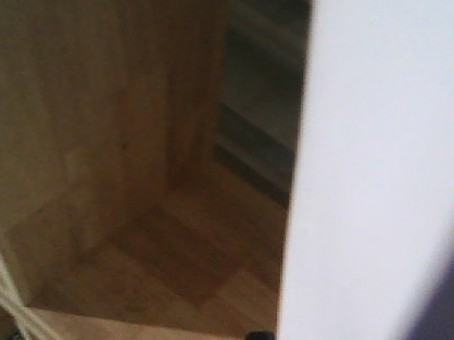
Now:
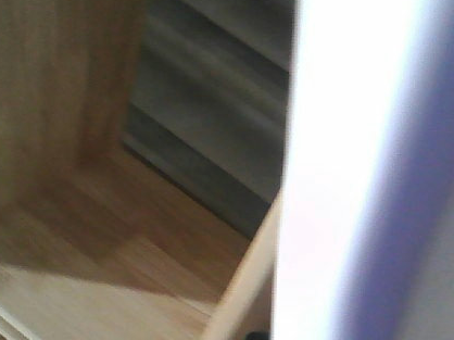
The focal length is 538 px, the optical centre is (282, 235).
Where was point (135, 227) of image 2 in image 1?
[235, 257]
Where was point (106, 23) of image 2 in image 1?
[183, 28]
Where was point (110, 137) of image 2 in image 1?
[201, 151]
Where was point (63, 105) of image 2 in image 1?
[144, 131]
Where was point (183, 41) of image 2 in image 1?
[275, 27]
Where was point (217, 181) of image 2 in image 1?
hidden
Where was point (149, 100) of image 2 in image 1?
[241, 98]
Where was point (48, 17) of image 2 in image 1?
[112, 39]
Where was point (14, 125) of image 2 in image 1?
[91, 165]
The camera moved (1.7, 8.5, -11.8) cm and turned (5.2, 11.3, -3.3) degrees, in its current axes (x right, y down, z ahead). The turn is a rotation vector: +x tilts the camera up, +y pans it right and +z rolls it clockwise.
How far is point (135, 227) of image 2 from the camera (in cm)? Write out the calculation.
Same point in image 1: (235, 257)
Lens distortion: small
Corrected for the turn = (235, 257) rotated by (-5.2, -11.3, 3.3) degrees = (121, 302)
Parallax in y = 302 - 227 = 75 px
Pixels from centre = 302 - 235 = 67 px
Depth = (focal length * move down - pixels from centre * move ahead) / parallax = (538 * 8.5 - 67 * (-11.8)) / 75 = (4573 - (-790.6)) / 75 = 5363.6 / 75 = 71.5 cm
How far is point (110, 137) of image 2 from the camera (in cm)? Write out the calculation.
Same point in image 1: (201, 151)
Lens distortion: small
Corrected for the turn = (201, 151) rotated by (-5.2, -11.3, 3.3) degrees = (93, 190)
Parallax in y = 190 - 137 = 53 px
Pixels from centre = 190 - 235 = -45 px
Depth = (focal length * move down - pixels from centre * move ahead) / parallax = (538 * 8.5 - (-45) * (-11.8)) / 53 = (4573 - 531) / 53 = 4042 / 53 = 76.3 cm
